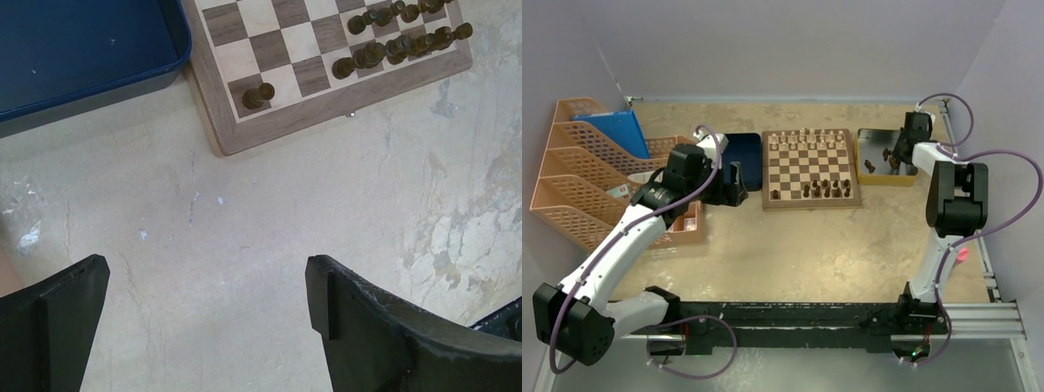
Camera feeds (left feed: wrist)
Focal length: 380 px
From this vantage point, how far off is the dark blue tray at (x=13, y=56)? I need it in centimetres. 26.1 centimetres
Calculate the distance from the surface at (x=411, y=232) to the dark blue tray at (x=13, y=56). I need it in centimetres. 39.7 centimetres
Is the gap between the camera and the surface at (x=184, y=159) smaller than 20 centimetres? no
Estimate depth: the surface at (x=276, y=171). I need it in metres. 0.347 metres
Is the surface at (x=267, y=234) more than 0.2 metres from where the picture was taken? yes
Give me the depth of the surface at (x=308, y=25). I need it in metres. 0.329 metres
